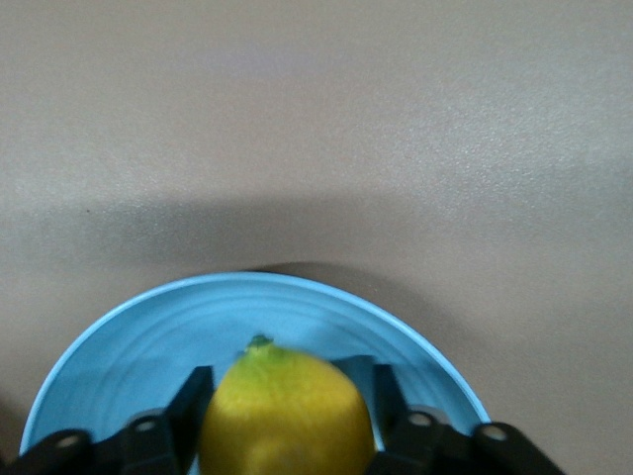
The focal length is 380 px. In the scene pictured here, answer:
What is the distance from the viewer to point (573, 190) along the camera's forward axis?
0.502 feet

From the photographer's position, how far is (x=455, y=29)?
15.0 cm

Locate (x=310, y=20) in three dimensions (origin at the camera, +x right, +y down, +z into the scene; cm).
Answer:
(-0.4, -8.9, 15.5)

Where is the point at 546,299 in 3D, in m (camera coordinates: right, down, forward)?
(0.095, 0.025, 0.159)

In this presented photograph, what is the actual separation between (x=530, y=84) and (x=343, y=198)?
8.6 centimetres

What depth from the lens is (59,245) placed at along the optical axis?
177 millimetres

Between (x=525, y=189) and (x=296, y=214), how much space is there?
9.5 centimetres

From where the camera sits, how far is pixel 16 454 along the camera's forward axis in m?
0.194

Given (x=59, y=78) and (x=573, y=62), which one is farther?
(x=59, y=78)

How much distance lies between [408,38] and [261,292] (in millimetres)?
118

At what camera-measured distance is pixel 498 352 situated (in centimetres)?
16.3

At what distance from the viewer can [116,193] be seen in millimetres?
172

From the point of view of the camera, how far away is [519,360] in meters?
0.163

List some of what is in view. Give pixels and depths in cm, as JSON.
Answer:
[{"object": "blue plate", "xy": [149, 337], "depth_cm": 16.7}, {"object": "yellow lemon", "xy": [287, 422], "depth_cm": 11.6}]

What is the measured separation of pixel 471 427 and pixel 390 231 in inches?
3.17

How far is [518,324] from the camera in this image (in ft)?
0.528
